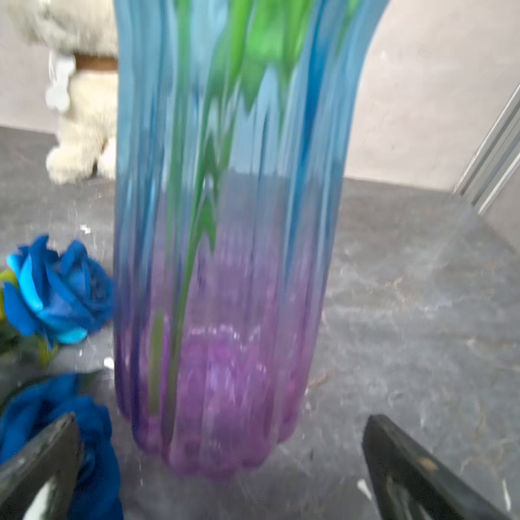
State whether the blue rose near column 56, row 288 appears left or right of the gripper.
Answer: left
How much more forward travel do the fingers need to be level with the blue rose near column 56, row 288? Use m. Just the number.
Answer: 0.077
